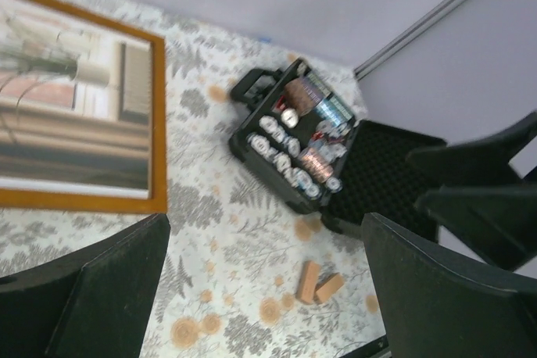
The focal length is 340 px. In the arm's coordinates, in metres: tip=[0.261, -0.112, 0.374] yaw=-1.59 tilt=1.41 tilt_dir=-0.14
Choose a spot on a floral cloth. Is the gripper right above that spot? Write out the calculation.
Floral cloth: at (227, 313)
Spot straight below the gripper: (98, 304)
Offset right in the picture: about 0.182 m
Offset up in the picture: about 0.001 m
Picture right, in the arm's axes = (cos(yaw), sin(yaw)) = (cos(-1.59), sin(-1.59)) = (-0.019, -1.000)
Picture up, in the arm's axes = (-sin(yaw), cos(yaw)) = (1.000, -0.019)
Move = offset right * picture right + offset up * picture up = 0.182 * (-0.019, -1.000) + 0.001 * (1.000, -0.019) = (-0.002, -0.182) m
Target = tip + move = (0.261, -0.112) + (-0.002, -0.182) = (0.259, -0.294) m
Distance to move = sqrt((-0.002)^2 + (-0.182)^2) = 0.182 m
Lined up (within 0.02 m)? 0.182 >= 0.02, so no
